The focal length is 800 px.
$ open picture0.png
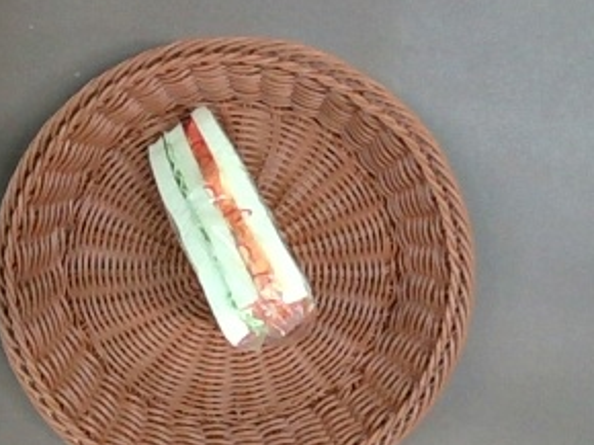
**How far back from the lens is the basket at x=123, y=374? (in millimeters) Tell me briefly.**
Somewhere near 529 millimeters.

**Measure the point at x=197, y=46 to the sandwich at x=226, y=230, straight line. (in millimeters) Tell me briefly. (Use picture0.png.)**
That's roughly 110 millimeters.

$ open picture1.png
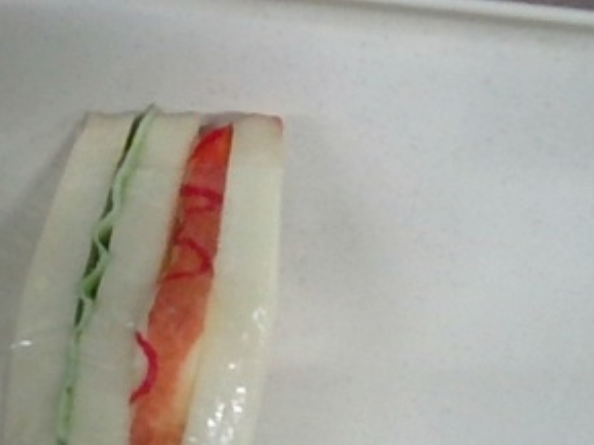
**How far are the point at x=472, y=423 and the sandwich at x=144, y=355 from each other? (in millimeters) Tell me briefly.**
It's about 126 millimeters.

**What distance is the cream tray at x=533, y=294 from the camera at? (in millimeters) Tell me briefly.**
217 millimeters or so.

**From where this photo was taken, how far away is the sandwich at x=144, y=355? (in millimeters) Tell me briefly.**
Estimated at 129 millimeters.

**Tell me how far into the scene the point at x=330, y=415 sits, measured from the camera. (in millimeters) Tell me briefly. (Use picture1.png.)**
Somewhere near 219 millimeters.

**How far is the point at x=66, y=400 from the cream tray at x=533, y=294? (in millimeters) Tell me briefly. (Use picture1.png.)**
I get 135 millimeters.

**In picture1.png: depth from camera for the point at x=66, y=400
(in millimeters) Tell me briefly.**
Estimated at 126 millimeters.

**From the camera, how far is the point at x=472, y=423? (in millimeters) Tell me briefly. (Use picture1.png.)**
About 226 millimeters from the camera.

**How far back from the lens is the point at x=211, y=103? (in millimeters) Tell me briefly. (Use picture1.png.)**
The depth is 190 millimeters.

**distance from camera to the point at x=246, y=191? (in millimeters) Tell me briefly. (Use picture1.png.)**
It's 151 millimeters away.

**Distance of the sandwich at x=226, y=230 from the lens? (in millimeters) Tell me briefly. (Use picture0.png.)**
Looks like 434 millimeters.

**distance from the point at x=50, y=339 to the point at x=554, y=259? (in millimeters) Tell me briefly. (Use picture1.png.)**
The distance is about 137 millimeters.

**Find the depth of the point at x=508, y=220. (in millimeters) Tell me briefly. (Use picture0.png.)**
Looks like 550 millimeters.

